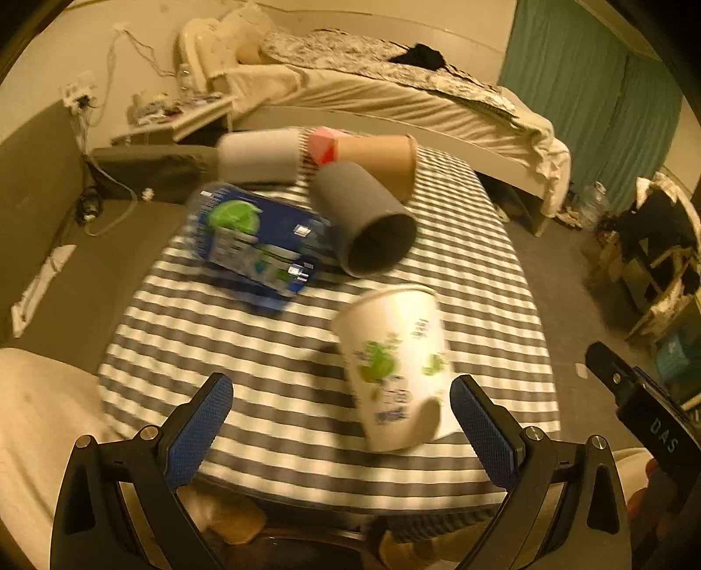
Suppose you skip the brown cup near <381, 160> except when it is farther from the camera than the blue plastic package near <259, 241>. Do you skip the brown cup near <381, 160>?
[A] no [B] yes
Answer: A
Which is safer from a crop that removes the bottom part of the photo, the blue plastic package near <259, 241> or the light grey cup near <261, 155>?
[A] the blue plastic package [B] the light grey cup
Answer: B
Viewed upside down, would the brown cup near <381, 160> look higher in the photo than the white paper cup near <397, 366>?
[A] yes [B] no
Answer: B
If the photo were a map with north at the top, would the white paper cup near <397, 366> be south of the light grey cup near <261, 155>?
[A] no [B] yes
Answer: B
Is the claim 'the brown cup near <381, 160> is nearer the camera than the blue plastic package near <259, 241>' false?
[A] no [B] yes
Answer: B
Would choosing the brown cup near <381, 160> be an error if the request was for whichever of the brown cup near <381, 160> and the blue plastic package near <259, 241> is further left in the image?
[A] yes [B] no
Answer: A
